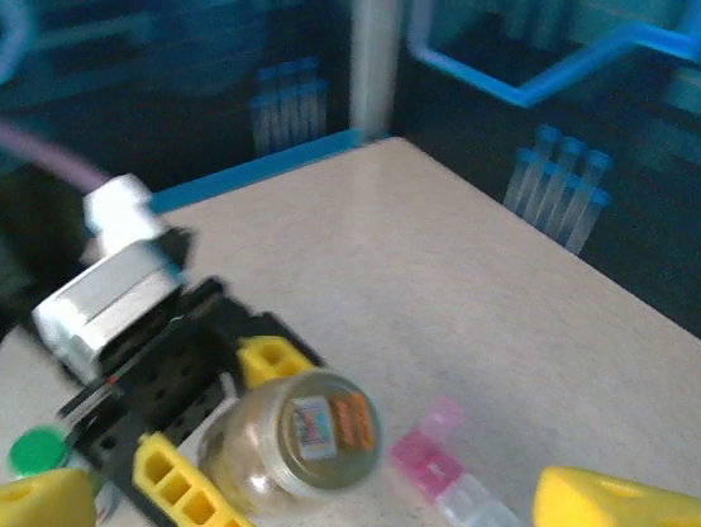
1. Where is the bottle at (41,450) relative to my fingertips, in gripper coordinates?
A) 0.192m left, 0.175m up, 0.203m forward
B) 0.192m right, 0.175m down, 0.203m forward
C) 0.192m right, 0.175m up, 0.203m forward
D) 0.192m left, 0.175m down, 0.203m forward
D)
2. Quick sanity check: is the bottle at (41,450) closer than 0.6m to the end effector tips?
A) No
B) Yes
B)
